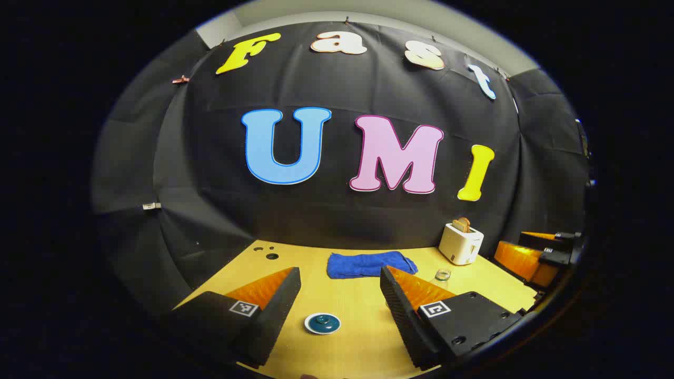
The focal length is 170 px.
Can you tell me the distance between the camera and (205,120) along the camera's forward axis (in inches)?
19.53

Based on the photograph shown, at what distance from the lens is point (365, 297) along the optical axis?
1.420ft

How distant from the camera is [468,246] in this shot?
551 mm

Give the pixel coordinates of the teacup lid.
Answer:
(322, 323)

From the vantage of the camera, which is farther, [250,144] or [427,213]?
[427,213]

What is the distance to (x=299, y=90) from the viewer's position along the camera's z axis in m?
0.503

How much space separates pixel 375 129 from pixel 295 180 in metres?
0.355

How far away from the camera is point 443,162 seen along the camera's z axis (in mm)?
593

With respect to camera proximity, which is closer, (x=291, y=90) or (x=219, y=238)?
(x=291, y=90)

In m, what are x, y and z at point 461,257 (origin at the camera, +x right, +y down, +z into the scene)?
(0.581, 0.333, 0.572)

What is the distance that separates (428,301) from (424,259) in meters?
0.737

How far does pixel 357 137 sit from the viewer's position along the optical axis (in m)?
0.562

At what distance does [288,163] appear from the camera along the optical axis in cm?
57.7

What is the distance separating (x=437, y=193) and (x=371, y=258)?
1.379 ft

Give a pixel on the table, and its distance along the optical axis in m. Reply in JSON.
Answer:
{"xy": [358, 315], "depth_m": 0.347}

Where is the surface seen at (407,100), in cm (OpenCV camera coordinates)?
(27.6, -41.6, 52.2)

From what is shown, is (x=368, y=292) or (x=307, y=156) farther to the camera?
(x=307, y=156)

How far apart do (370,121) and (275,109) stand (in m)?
0.353

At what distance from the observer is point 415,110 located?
0.533 metres
